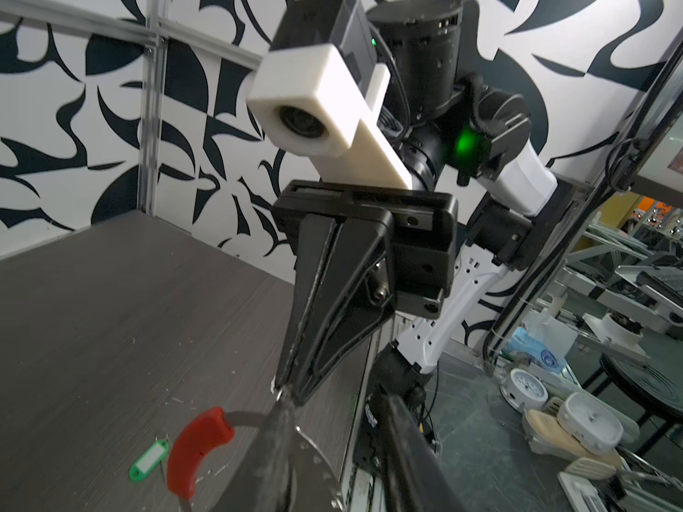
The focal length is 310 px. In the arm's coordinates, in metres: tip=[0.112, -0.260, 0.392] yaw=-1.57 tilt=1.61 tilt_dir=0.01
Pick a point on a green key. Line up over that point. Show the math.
Green key: at (148, 458)
Spot straight below the gripper: below the image
Gap right in the image ≈ -0.133 m
Gap up in the image ≈ 0.188 m
Image right, in the arm's axes = (cos(yaw), sin(yaw)) = (cos(-1.57), sin(-1.57)) = (0.001, -1.000)
Image up, in the arm's axes = (-sin(yaw), cos(yaw)) = (1.000, 0.001)
Move = gap right · image right + gap up · image up = -0.133 · (0.001, -1.000) + 0.188 · (1.000, 0.001) = (0.188, 0.133) m
Goal = tip + move = (0.112, -0.260) + (0.188, 0.133) = (0.300, -0.127) m
Distance to move = √(0.188² + 0.133²) = 0.230 m
Lined up already (within 0.02 m)? 0.230 ≥ 0.02, so no
